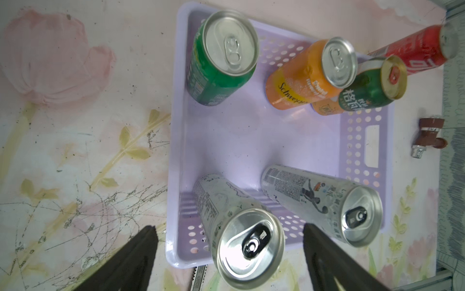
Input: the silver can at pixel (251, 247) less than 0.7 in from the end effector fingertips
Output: No.
